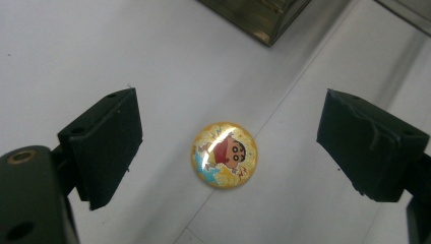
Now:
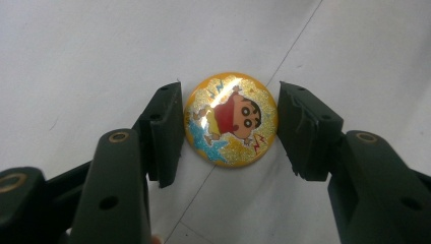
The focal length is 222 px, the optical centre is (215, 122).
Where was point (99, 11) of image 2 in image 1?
[147, 72]
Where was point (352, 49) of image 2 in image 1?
[318, 113]
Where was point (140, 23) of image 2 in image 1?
[175, 83]
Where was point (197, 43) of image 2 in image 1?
[212, 99]
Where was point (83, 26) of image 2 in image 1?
[136, 81]
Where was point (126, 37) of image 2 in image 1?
[164, 90]
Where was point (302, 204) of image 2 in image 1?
[279, 223]
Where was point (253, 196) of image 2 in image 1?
[243, 213]
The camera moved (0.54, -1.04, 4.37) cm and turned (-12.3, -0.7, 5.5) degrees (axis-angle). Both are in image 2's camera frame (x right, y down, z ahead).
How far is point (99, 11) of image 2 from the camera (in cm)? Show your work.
In image 1: (147, 72)
Lens distortion: small
With the camera's turn undone = (147, 72) rotated by (12.3, 0.7, -5.5) degrees = (138, 26)
Disparity in x = 138 - 99 = 39 px
Pixels from centre = 138 - 215 = -77 px
Depth = (focal length * move right - pixels from centre * move ahead) / disparity = (222 * 0.54 - (-77) * 4.37) / 39 = (119.88 - (-336.49)) / 39 = 456.37 / 39 = 11.7 cm
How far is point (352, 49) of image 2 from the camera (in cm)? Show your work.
In image 1: (318, 113)
Lens distortion: small
With the camera's turn undone = (318, 113) rotated by (12.3, 0.7, -5.5) degrees = (322, 53)
Disparity in x = 322 - 352 = -30 px
Pixels from centre = 322 - 215 = 107 px
Depth = (focal length * move right - pixels from centre * move ahead) / disparity = (222 * 0.54 - 107 * 4.37) / (-30) = (119.88 - 467.59) / (-30) = -347.71 / (-30) = 11.6 cm
